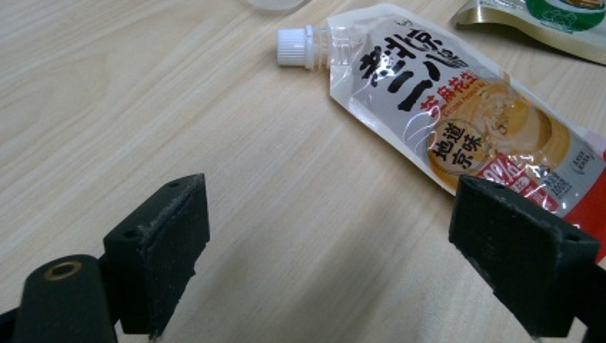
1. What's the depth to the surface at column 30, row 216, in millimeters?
It's about 119 millimetres away.
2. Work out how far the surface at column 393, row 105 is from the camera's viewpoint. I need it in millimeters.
Maybe 142 millimetres.
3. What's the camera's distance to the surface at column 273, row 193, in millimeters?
Maybe 133 millimetres.
